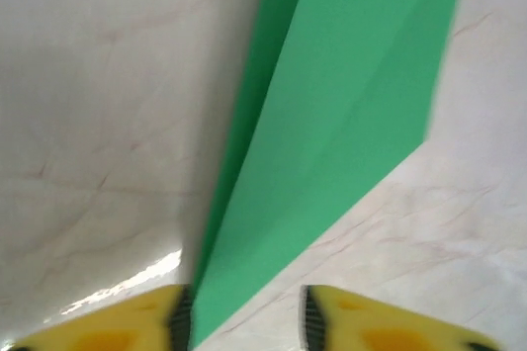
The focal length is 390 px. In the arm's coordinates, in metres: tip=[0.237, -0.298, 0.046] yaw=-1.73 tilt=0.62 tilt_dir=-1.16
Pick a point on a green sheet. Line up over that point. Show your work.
Green sheet: at (342, 113)
Going straight down, the gripper lands at: (192, 260)
Gap right in the picture ≈ 0.059 m
Gap up in the picture ≈ 0.044 m
Picture right, in the arm's axes = (cos(yaw), sin(yaw)) = (cos(-1.73), sin(-1.73)) = (-0.159, -0.987)
Picture up, in the arm's axes = (-sin(yaw), cos(yaw)) = (0.987, -0.159)
Move = gap right × picture right + gap up × picture up = 0.059 × (-0.159, -0.987) + 0.044 × (0.987, -0.159) = (0.034, -0.065) m
Target = tip + move = (0.237, -0.298) + (0.034, -0.065) = (0.271, -0.363) m
Distance to move = √(0.034² + (-0.065)²) = 0.073 m
Lined up to begin with (within 0.02 m)? 0.073 ≥ 0.02, so no
